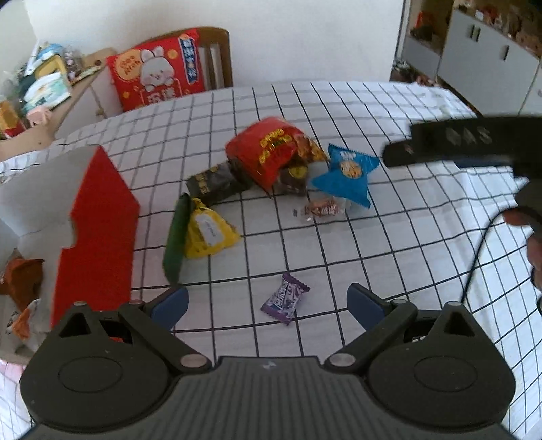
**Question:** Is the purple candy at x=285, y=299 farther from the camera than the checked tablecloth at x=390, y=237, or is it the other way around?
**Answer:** The checked tablecloth sits farther back.

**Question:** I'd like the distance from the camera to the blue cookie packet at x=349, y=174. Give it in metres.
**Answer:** I'd estimate 0.258 metres.

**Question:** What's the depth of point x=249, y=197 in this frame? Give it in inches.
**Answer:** 11.5 inches from the camera.

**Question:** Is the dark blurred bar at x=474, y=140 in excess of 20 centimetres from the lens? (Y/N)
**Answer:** N.

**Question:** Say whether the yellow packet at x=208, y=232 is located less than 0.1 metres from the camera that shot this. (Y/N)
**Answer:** N.

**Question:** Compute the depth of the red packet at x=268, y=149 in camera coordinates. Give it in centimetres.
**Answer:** Approximately 25.6 centimetres.

